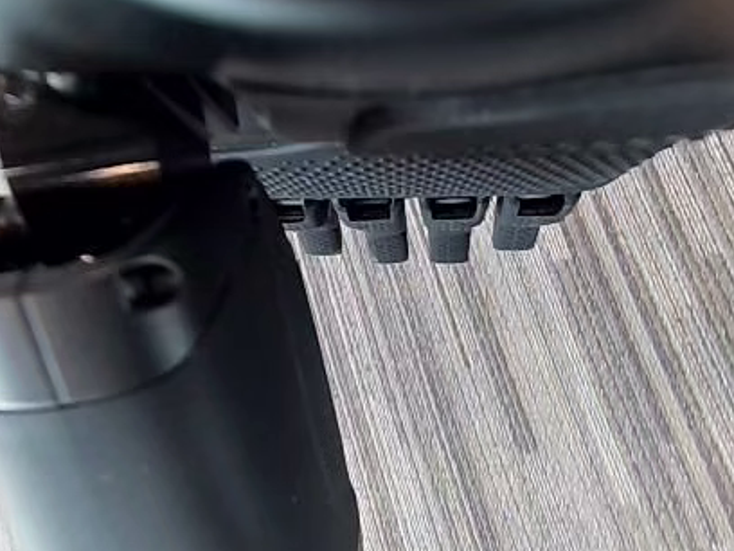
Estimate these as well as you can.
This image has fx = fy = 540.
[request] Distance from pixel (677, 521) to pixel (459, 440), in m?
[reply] 0.225
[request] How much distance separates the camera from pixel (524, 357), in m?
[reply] 0.580
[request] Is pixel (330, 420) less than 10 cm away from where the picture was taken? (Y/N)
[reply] Y
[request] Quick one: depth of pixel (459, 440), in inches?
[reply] 23.0
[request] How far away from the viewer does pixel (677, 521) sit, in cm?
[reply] 48.9
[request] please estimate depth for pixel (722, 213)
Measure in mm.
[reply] 541
